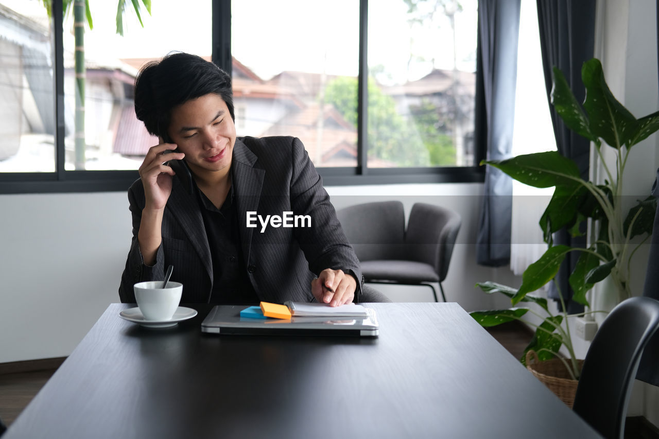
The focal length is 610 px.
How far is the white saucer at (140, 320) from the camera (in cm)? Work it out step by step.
Endpoints: (119, 316), (197, 315)
Physical size ≈ 16.9 cm
Size in pixels = sqrt((197 - 119)^2 + (316 - 315)^2) = 78 px
Depth = focal length * physical size / size in pixels = 610 * 16.9 / 78 = 132.2 cm
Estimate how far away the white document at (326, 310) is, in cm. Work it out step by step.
Endpoints: (288, 309), (366, 311)
Physical size ≈ 17.2 cm
Size in pixels = sqrt((366 - 288)^2 + (311 - 309)^2) = 78 px
Depth = focal length * physical size / size in pixels = 610 * 17.2 / 78 = 134.5 cm
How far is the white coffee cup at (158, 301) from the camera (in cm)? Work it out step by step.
Endpoints: (133, 291), (182, 291)
Physical size ≈ 10.2 cm
Size in pixels = 182 - 133 = 49 px
Depth = focal length * physical size / size in pixels = 610 * 10.2 / 49 = 127.0 cm
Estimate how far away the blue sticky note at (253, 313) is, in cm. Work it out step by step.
Endpoints: (240, 317), (267, 317)
Physical size ≈ 5.8 cm
Size in pixels = 267 - 240 = 27 px
Depth = focal length * physical size / size in pixels = 610 * 5.8 / 27 = 131.0 cm
